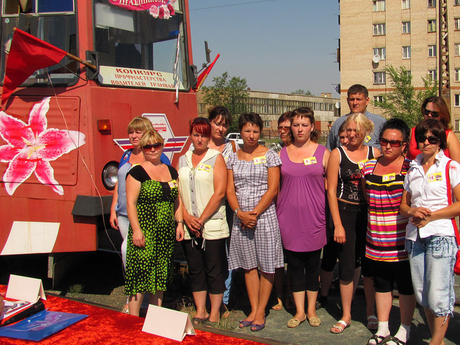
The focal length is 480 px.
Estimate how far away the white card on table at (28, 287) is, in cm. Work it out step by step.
Endpoints: (6, 289), (45, 296)
Actual size ~ 29.5 cm
Size in pixels = sqrt((45 - 6)**2 + (296 - 289)**2) = 40 px
Depth = focal length * actual size / size in pixels = 480 * 29.5 / 40 = 354.0 cm
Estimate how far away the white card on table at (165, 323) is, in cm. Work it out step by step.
Endpoints: (144, 320), (195, 333)
Actual size ~ 32.7 cm
Size in pixels = sqrt((195 - 144)**2 + (333 - 320)**2) = 53 px
Depth = focal length * actual size / size in pixels = 480 * 32.7 / 53 = 296.2 cm
